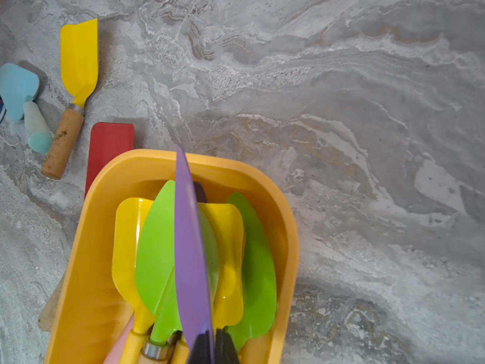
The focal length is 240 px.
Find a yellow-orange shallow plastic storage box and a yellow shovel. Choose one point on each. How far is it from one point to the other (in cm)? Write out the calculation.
Yellow-orange shallow plastic storage box: at (94, 312), depth ≈ 20.5 cm
Yellow shovel: at (77, 35), depth ≈ 30.0 cm
Gap in the image plane ≈ 29.3 cm
Depth gap = 30.0 − 20.5 = 9.5 cm
Straight-line distance = √(gap in the image plane² + depth gap²) = √(29.3² + 9.5²) = 30.8 cm
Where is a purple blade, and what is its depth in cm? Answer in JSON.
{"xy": [196, 324], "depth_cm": 10.4}
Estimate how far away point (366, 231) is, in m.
0.17
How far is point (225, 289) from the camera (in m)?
0.17
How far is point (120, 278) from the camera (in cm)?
19.8
